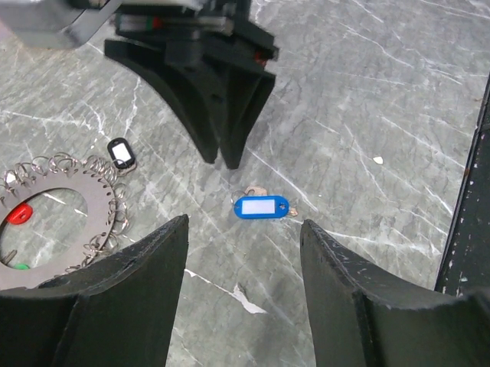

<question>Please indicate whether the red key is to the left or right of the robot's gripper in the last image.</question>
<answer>Left</answer>
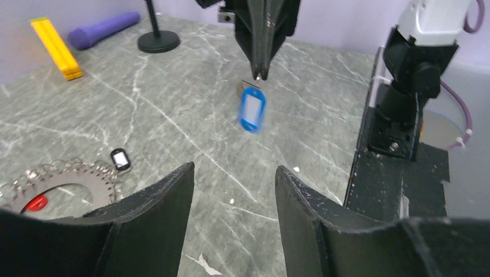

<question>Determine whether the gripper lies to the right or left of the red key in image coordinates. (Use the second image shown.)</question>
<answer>Right</answer>
